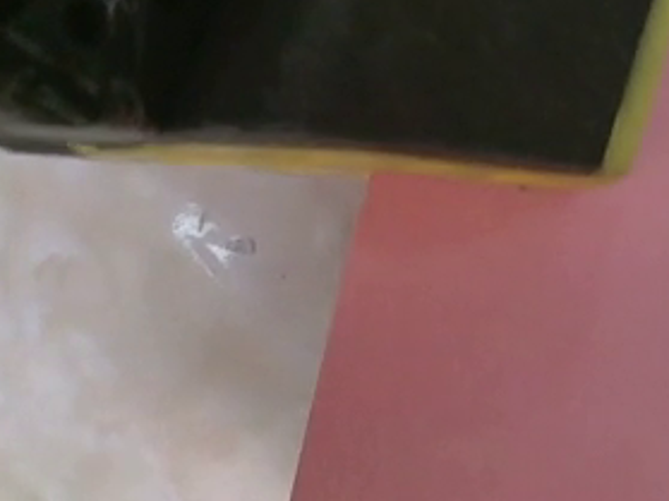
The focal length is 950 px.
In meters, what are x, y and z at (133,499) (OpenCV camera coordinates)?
(-0.040, 0.049, 0.184)

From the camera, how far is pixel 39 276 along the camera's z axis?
0.198 m

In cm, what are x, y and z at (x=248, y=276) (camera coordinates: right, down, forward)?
(-1.7, 0.5, 18.8)

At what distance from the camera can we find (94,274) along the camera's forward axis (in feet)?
0.640

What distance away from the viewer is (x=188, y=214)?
193 mm

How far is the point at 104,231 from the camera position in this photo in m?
0.196

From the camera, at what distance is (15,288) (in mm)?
198

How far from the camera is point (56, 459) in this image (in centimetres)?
19.0

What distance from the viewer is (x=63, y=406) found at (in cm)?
19.1

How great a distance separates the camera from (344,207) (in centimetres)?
18.6

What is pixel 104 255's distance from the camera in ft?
0.640
